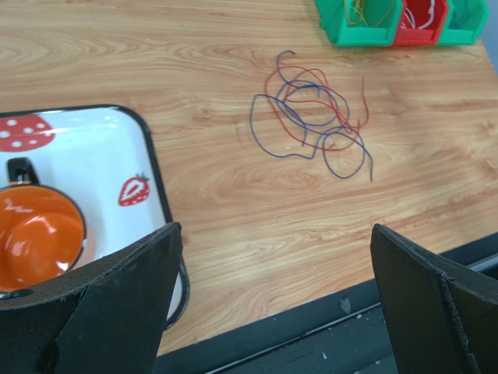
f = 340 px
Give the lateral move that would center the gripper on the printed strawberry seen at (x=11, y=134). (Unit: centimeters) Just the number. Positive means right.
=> -28.8
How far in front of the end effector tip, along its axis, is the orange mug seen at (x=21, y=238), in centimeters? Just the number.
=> 9.1
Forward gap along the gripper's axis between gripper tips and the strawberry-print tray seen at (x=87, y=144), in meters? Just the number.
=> 0.204
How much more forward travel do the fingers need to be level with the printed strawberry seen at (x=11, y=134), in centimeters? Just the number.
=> 19.2
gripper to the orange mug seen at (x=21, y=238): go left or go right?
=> left
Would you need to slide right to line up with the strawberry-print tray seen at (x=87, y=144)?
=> no
